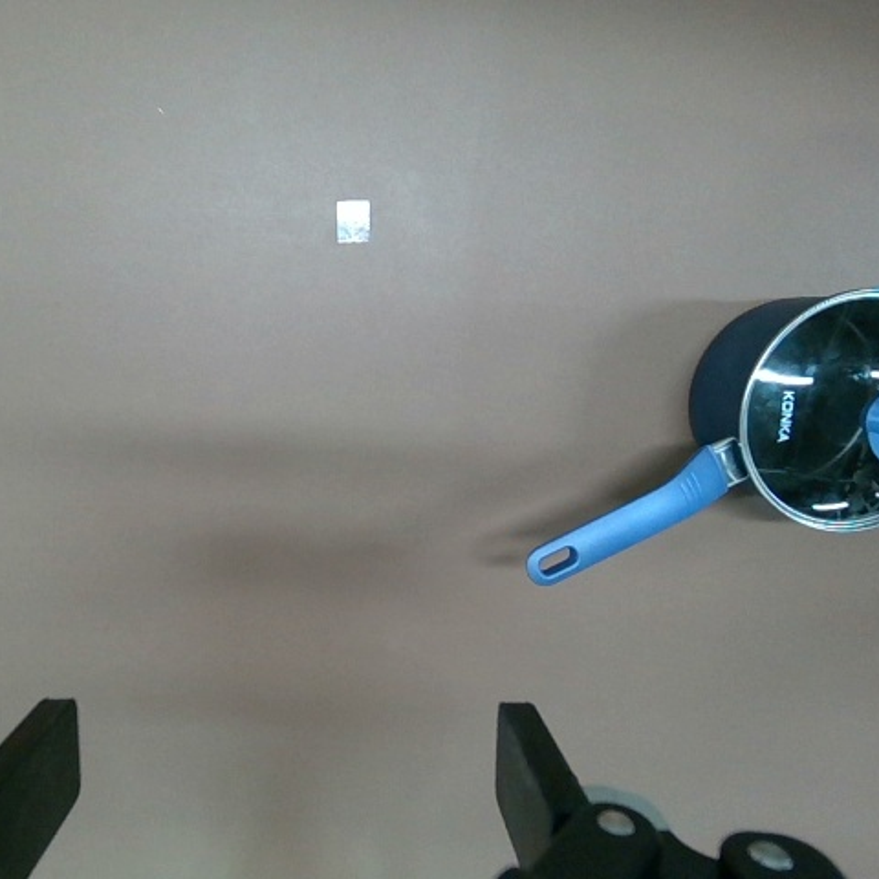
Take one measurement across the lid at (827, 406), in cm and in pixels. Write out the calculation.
True span ≈ 16.4 cm
Opposite edges: (827, 299), (827, 528)
Span in the image = 528 − 299 = 229 px
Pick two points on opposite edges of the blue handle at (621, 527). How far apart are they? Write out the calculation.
True span ≈ 16.1 cm
Opposite edges: (532, 581), (724, 466)
Span in the image = √((724 − 532)² + (581 − 466)²) = 224 px
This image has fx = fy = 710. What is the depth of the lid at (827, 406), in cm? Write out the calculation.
Distance from the camera = focal length × true span / span in the image = 710 × 16.4 / 229 = 50.8 cm
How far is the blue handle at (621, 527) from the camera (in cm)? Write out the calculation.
Distance from the camera = focal length × true span / span in the image = 710 × 16.1 / 224 = 51.0 cm
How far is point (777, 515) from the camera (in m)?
0.59
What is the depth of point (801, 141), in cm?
53.6
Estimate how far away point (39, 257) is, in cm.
53.7
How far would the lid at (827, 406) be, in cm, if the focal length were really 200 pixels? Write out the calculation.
Distance from the camera = focal length × true span / span in the image = 200 × 16.4 / 229 = 14.3 cm
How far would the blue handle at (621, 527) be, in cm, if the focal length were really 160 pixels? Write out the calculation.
Distance from the camera = focal length × true span / span in the image = 160 × 16.1 / 224 = 11.5 cm
